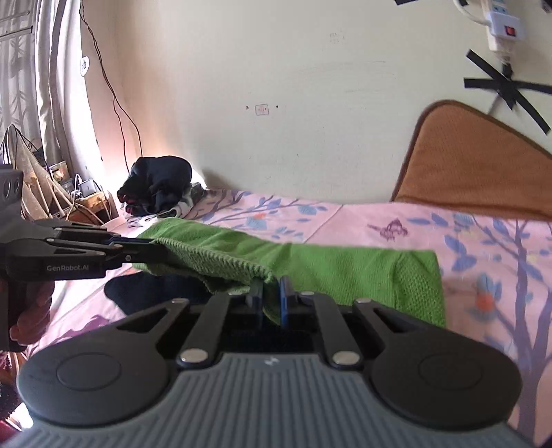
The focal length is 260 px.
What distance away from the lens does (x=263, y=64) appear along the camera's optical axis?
470 mm

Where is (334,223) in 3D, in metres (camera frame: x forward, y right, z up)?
(0.408, 0.097, 0.005)

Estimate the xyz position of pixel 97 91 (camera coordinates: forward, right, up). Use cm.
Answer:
(59.1, -56.8, 43.6)

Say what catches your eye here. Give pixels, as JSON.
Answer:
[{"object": "green garment", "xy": [344, 272]}]

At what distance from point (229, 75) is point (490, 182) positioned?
0.59 meters

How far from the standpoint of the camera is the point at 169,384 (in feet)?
0.15

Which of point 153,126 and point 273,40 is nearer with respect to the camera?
point 273,40

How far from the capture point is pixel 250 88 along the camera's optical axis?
51.5cm

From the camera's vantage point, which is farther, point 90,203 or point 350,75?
point 90,203

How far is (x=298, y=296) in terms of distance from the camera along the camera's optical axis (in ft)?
0.34

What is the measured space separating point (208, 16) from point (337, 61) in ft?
1.19

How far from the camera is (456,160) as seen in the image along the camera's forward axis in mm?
336

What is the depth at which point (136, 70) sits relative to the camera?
64.2cm

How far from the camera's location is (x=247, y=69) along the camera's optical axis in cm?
49.5

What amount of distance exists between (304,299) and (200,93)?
654 mm

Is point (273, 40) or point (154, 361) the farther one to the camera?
point (273, 40)

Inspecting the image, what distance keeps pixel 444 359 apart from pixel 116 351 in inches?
3.36

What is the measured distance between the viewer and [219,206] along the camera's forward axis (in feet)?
1.88
